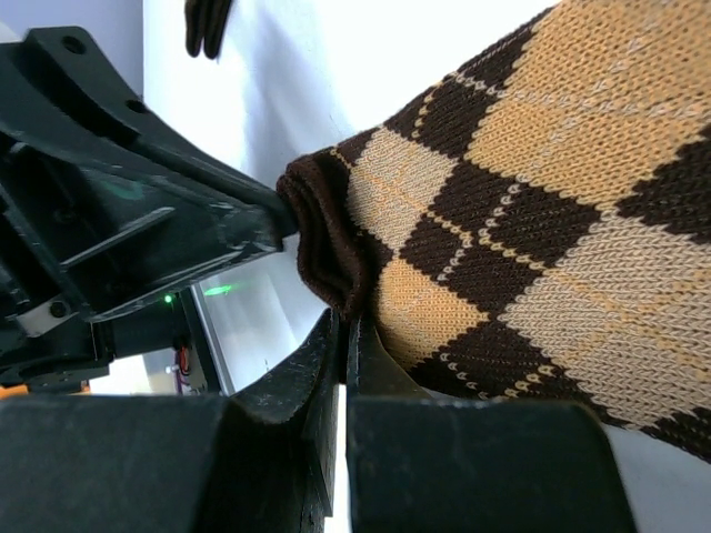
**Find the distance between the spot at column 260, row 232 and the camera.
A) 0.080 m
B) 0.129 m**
B)

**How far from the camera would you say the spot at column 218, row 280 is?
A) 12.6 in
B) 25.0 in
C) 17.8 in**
A)

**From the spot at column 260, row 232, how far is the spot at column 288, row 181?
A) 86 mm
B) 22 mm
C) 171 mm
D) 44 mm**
B)

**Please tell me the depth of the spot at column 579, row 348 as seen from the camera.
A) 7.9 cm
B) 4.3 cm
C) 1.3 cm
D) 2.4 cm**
A)

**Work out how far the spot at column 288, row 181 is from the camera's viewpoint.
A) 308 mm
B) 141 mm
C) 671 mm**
B)

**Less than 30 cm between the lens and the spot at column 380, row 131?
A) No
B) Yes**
B)

